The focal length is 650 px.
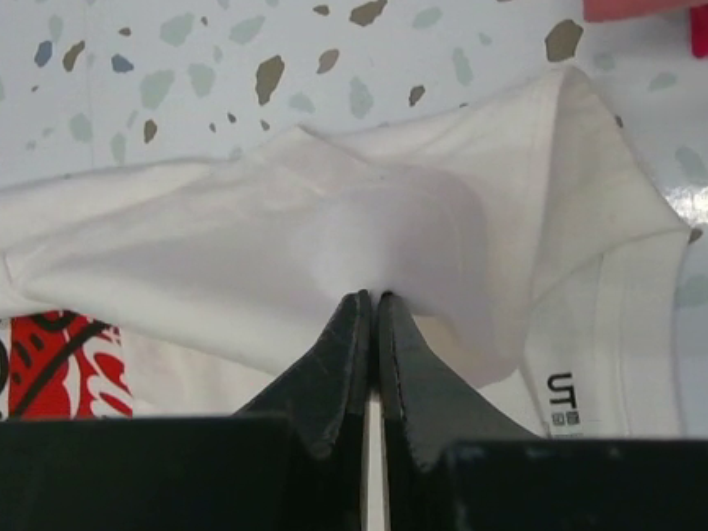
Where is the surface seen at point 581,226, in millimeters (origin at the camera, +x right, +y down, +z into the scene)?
(92, -16, 257)

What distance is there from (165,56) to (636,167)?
0.787 ft

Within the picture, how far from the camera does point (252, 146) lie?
318 mm

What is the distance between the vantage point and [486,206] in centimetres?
24.8

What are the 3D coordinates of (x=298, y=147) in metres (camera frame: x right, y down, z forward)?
(-0.026, -0.055, 0.301)

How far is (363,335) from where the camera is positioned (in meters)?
0.12

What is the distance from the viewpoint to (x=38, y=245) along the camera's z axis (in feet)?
1.12

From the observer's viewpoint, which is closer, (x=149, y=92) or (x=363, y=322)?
(x=363, y=322)

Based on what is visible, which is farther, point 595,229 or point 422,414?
point 595,229

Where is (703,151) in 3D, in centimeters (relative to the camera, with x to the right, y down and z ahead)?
(13.8, -4.5, 24.5)

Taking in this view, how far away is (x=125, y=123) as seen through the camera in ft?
1.14

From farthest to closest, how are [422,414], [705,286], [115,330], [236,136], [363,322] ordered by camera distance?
[115,330], [236,136], [705,286], [363,322], [422,414]

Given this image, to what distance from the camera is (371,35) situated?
296mm

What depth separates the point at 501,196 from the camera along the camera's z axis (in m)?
0.25

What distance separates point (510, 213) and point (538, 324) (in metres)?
0.05

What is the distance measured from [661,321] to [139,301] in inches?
8.34

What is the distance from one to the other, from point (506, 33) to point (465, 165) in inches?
2.59

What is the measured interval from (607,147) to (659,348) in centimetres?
8.3

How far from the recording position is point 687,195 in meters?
0.25

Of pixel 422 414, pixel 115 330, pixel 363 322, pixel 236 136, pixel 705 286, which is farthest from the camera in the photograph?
pixel 115 330

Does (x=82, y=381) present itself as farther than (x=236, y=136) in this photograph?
Yes

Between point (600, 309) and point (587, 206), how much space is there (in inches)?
1.67

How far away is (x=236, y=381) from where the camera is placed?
1.045 feet
